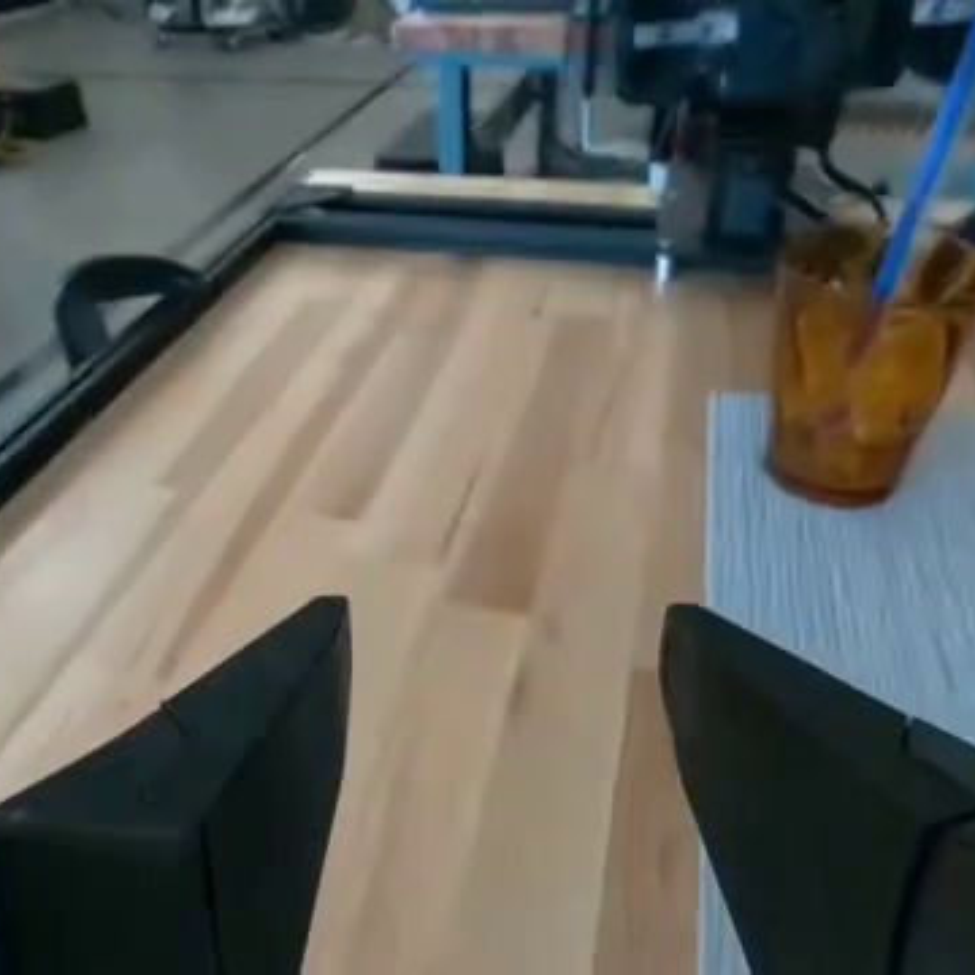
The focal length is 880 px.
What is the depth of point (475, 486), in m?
0.452
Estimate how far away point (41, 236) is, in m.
3.064
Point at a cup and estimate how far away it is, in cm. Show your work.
Location: (862, 353)
Edges: (777, 361), (952, 373)
Apparent size = sqrt((952 - 777)**2 + (373 - 361)**2) = 175 px
Real size ~ 7.3 cm
Distance from the camera = focal length * real size / apparent size = 880 * 7.3 / 175 = 36.7 cm
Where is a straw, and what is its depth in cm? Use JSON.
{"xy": [911, 218], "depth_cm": 31.1}
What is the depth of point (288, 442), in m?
0.491
